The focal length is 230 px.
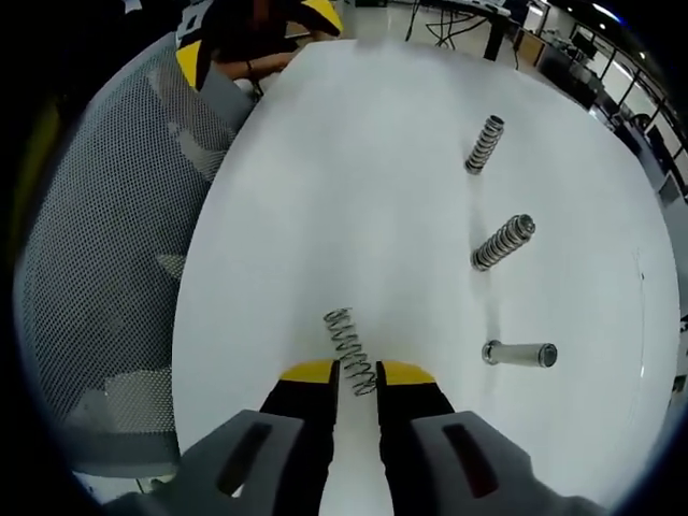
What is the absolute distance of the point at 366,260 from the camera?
149 millimetres

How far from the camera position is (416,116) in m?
0.20

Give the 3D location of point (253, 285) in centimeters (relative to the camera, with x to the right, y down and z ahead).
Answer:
(-7.0, 1.6, 14.8)

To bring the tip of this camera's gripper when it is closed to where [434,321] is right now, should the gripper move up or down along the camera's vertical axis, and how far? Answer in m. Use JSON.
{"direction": "up", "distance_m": 0.024}

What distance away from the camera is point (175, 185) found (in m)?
0.18

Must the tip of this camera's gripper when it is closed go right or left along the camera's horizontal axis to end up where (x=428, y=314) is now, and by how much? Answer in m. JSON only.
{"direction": "right", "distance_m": 0.043}

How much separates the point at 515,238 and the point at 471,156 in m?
0.10

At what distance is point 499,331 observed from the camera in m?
0.13

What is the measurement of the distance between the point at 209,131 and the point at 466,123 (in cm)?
29.0

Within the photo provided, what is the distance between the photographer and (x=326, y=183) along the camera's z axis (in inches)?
6.74

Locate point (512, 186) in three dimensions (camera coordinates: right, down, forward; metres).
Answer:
(0.146, -0.070, 0.164)

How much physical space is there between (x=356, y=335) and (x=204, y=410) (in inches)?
5.30

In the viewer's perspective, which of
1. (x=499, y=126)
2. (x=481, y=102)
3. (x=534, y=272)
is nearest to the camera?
(x=499, y=126)

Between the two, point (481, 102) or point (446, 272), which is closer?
point (446, 272)

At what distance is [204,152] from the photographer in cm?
19.7

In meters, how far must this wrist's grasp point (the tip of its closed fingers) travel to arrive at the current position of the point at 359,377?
0.008

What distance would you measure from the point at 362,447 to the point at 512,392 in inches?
4.31

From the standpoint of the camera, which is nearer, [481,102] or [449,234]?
[449,234]

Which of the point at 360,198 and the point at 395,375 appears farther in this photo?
the point at 360,198

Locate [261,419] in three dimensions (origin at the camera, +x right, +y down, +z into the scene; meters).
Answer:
(-0.028, 0.049, 0.054)

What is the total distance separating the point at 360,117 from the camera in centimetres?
19.8

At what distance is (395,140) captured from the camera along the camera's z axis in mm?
184

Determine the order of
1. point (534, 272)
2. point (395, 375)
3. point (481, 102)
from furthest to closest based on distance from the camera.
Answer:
point (481, 102) > point (534, 272) > point (395, 375)

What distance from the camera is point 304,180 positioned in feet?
0.57

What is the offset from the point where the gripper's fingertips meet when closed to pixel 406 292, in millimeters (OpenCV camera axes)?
(30, -43, 15)

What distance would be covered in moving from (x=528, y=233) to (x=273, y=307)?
0.512ft

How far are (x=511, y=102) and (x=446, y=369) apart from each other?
36.8 cm
